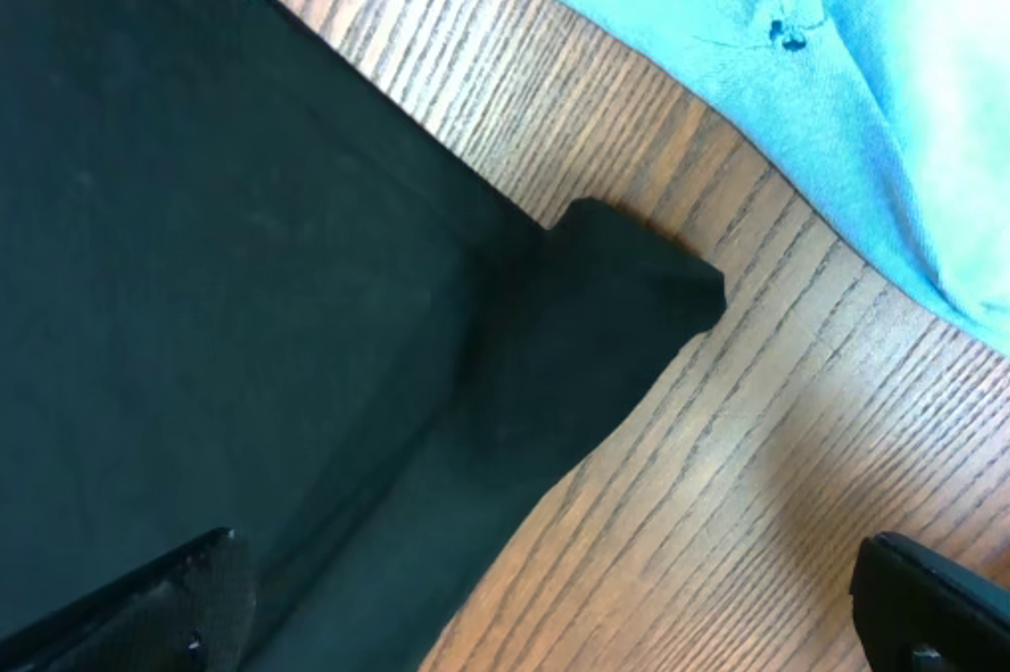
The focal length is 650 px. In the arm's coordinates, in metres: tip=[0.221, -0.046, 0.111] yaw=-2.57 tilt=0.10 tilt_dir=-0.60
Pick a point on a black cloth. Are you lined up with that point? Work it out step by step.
Black cloth: at (268, 339)
Going straight down, the gripper lands at: (568, 322)
Gap right in the picture ≈ -0.102 m
Gap up in the picture ≈ -0.011 m
Picture right, in the arm's axes = (cos(yaw), sin(yaw)) = (cos(-2.57), sin(-2.57)) = (-0.841, -0.541)
Picture up, in the arm's axes = (-sin(yaw), cos(yaw)) = (0.541, -0.841)
Move = gap right * picture right + gap up * picture up = -0.102 * (-0.841, -0.541) + (-0.011) * (0.541, -0.841) = (0.080, 0.064) m
Goal = tip + move = (0.221, -0.046) + (0.080, 0.064) = (0.301, 0.018) m
Distance to move = sqrt(0.080^2 + 0.064^2) = 0.102 m
Lined up (within 0.02 m)? 0.102 >= 0.02, so no
